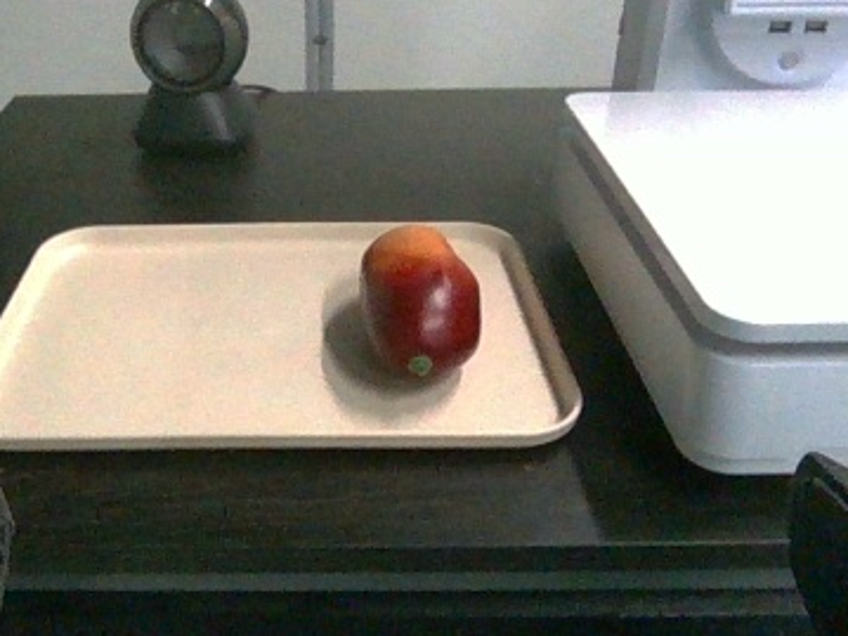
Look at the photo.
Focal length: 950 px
1. how far the dark red mango seen at (x=419, y=301) from gripper fingers
Give it in mm. Leave out the unit.
363
2. how far the beige tray seen at (x=166, y=341) from gripper fingers
Give it in mm. Leave out the unit.
430
